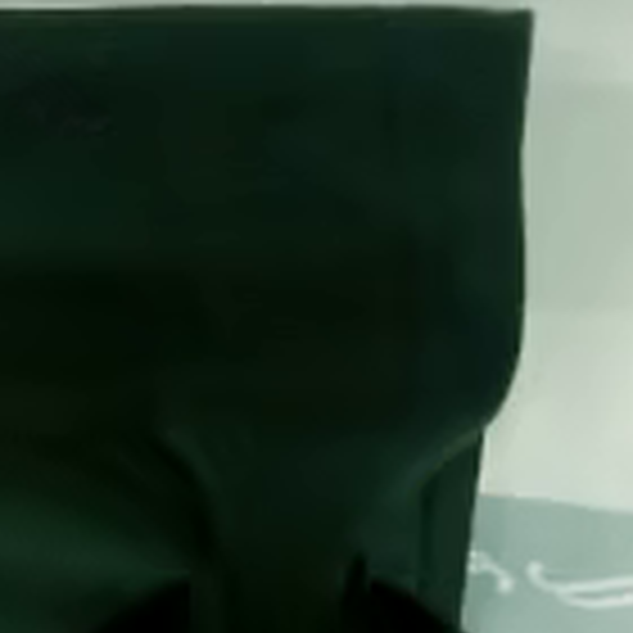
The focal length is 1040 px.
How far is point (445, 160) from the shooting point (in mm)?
182

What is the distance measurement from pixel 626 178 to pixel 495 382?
0.04m

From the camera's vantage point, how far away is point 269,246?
188 millimetres

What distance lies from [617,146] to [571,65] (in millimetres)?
16

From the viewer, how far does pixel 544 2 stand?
174 mm

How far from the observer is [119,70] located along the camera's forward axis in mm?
181

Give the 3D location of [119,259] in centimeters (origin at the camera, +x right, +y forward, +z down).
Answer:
(-3.6, 19.2, -1.0)

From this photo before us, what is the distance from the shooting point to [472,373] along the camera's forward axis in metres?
0.20

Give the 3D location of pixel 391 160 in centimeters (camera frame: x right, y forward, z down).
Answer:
(1.3, 18.2, -2.7)

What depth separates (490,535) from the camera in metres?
0.23

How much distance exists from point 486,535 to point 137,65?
12.2cm

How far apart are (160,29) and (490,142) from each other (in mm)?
60

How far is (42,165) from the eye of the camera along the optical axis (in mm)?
189

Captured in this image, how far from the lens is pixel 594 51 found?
0.18 metres

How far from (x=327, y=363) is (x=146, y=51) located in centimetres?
6.3

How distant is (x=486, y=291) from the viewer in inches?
7.60

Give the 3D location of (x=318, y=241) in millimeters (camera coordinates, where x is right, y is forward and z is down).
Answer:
(0, 187, -13)
